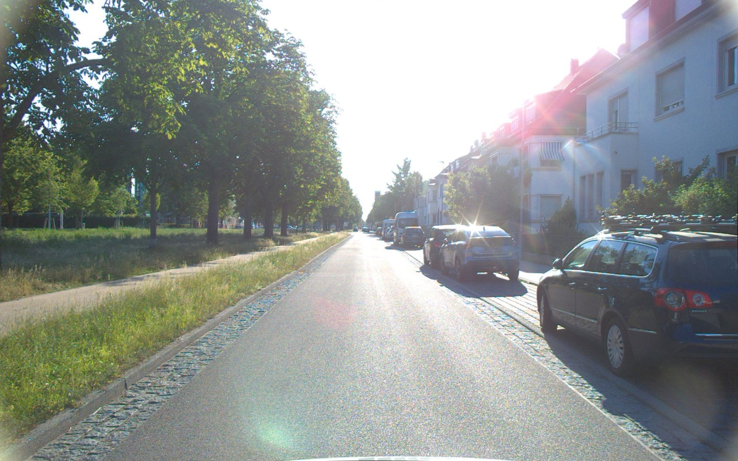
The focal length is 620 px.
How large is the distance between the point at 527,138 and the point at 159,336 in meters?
33.6

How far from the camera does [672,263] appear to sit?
5.94 meters

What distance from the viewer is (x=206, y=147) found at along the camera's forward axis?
938 inches

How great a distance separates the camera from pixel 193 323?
8.89 m

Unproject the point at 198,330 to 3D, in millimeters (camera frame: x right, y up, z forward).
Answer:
(-2482, -1385, 8719)

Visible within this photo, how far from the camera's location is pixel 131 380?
6115 mm

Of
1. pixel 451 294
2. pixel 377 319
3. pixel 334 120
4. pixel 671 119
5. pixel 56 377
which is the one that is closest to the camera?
pixel 56 377

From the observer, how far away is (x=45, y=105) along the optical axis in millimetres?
14814

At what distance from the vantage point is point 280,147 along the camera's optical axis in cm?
3547

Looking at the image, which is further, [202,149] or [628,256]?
[202,149]

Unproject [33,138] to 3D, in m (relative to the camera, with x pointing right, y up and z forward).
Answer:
(-8.16, 2.02, 14.84)

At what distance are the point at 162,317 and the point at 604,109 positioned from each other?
22.2 m

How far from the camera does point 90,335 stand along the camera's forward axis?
7582 millimetres

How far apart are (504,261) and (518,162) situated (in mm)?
24323

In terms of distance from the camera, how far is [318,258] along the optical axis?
1188 inches

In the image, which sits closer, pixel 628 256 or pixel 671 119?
pixel 628 256

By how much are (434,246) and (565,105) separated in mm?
19299

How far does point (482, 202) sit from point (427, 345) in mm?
29548

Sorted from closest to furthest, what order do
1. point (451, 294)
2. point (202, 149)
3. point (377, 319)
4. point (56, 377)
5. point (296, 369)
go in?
point (56, 377)
point (296, 369)
point (377, 319)
point (451, 294)
point (202, 149)

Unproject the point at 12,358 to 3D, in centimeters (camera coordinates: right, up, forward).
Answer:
(-359, -124, 614)

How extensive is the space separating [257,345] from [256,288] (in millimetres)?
5937

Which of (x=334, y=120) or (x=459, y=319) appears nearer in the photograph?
(x=459, y=319)

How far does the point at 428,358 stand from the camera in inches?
289
